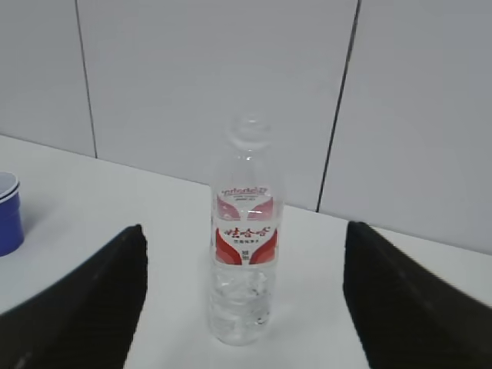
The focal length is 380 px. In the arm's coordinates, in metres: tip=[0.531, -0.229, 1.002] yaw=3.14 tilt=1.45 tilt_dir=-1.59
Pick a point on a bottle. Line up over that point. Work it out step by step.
Bottle: at (244, 268)
Where the gripper would land: below the image
Offset right in the image ≈ 0.024 m
Offset up in the image ≈ 0.137 m
Image right, in the arm's axes = (cos(yaw), sin(yaw)) = (cos(3.14), sin(3.14)) = (-1.000, 0.002)
Image up, in the arm's axes = (-sin(yaw), cos(yaw)) = (-0.002, -1.000)
Move = offset right × image right + offset up × image up = 0.024 × (-1.000, 0.002) + 0.137 × (-0.002, -1.000) = (-0.024, -0.137) m
Target = tip + move = (0.531, -0.229) + (-0.024, -0.137) = (0.507, -0.366) m
Distance to move = √((-0.024)² + (-0.137)²) = 0.139 m
Lined up before moving (within 0.02 m)? 0.139 ≥ 0.02, so no
